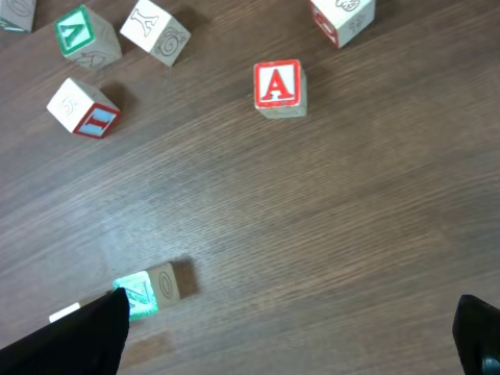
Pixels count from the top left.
> Does the ray from the fingers go within 1.9 cm of the pale cube located at (279, 76)? Return a boolean.
false
> Gripper-frame vertical error to the stray cube located at (342, 16)? Reply in plain English.
Around 8.1 cm up, I think.
> image from the wrist: is it up or down to get on the green-faced cube located at (88, 40)
Reply in plain English.
Needs to go up.
> Please estimate the fingertips' distance from the plain whitish cube located at (80, 107). Reply in plain English.
Roughly 23.2 cm.
> If the hand keeps moving straight where it points, how far until the fingertips are level with the pale cube located at (279, 76)? Reply in plain English.
Looks like 15.1 cm.
> Sideways move to line up with the stray cube located at (342, 16), please. Reply in plain English.
Around 3.1 cm to the right.
